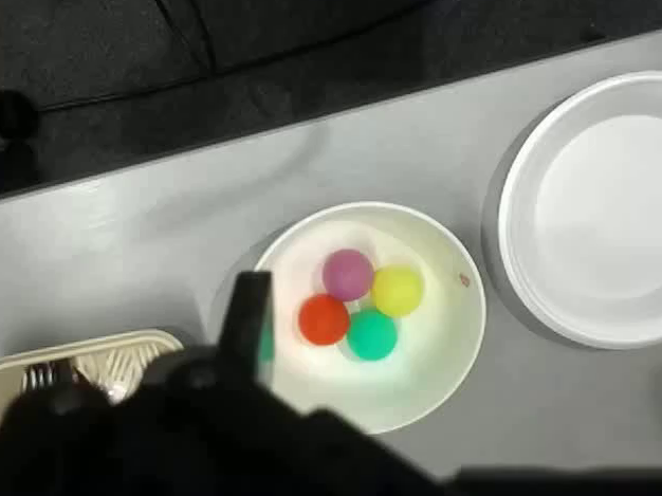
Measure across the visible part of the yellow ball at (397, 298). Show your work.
True size ≈ 4.0 cm
Endpoints: (397, 265), (397, 317)
Size in the image = 317 − 265 = 52 px
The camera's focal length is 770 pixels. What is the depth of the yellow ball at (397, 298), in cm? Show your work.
Depth = focal length × true size ÷ size in the image = 770 × 4.0 ÷ 52 = 59.2 cm
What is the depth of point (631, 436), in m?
0.681
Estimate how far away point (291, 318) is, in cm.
61.3
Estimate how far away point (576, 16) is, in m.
1.396
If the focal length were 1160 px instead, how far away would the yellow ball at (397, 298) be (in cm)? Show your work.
Depth = focal length × true size ÷ size in the image = 1160 × 4.0 ÷ 52 = 89.2 cm
